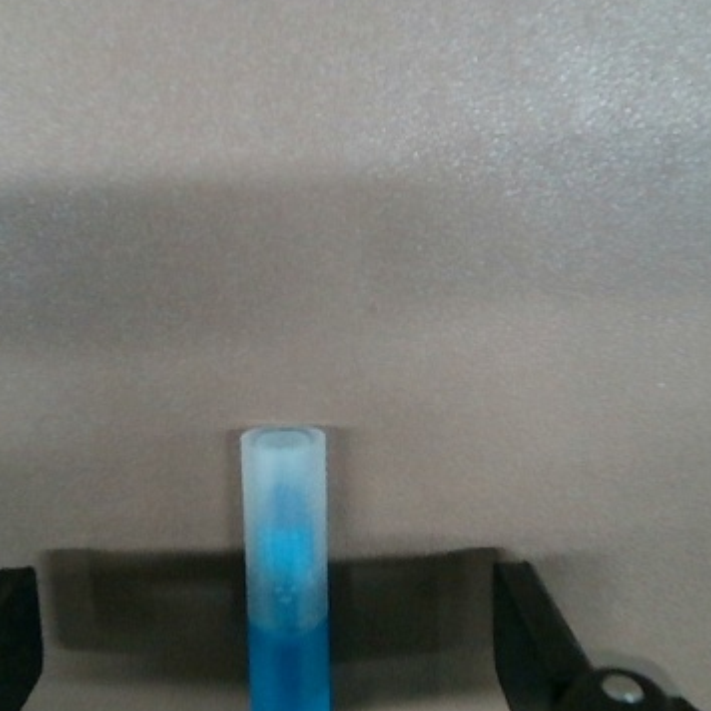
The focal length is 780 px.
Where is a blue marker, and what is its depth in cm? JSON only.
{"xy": [284, 574], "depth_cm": 13.8}
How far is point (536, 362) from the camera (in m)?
0.140
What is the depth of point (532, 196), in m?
0.136
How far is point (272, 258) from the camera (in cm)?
13.8
